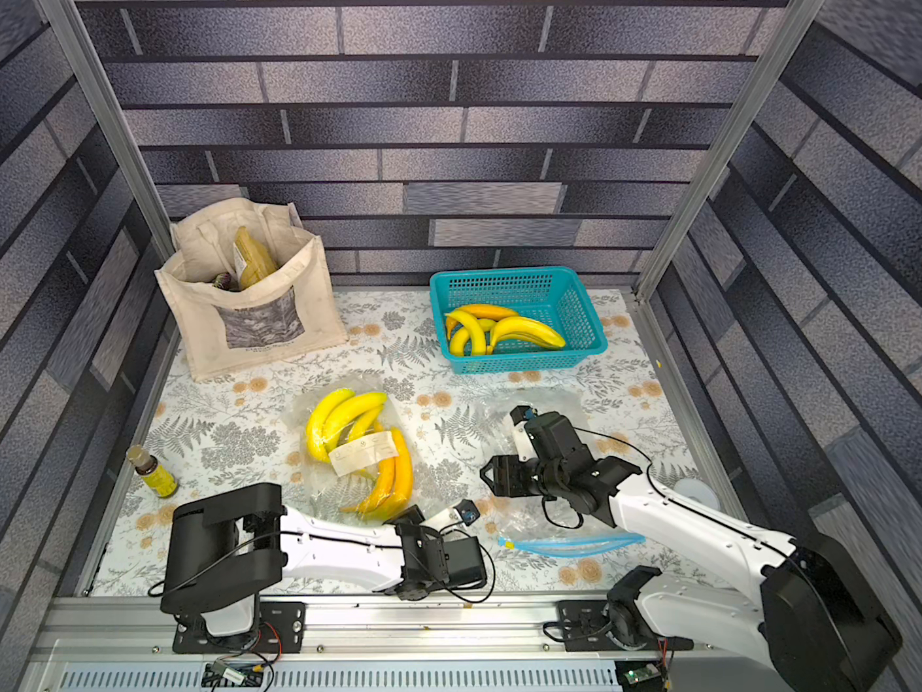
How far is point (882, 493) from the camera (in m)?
0.66
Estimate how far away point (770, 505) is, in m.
0.85
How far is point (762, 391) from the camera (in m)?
0.87
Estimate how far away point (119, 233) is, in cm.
96.5
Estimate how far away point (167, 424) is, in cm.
99.5
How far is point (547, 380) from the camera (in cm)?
105.6
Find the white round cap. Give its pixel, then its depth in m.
(695, 489), 0.843 m
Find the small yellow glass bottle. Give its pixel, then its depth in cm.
(159, 478), 84.0 cm
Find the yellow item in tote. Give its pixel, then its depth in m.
(259, 261), 0.957 m
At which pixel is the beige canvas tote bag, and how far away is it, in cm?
(295, 311), 98.8 cm
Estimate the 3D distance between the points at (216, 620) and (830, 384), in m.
0.95
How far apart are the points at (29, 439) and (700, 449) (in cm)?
122.6
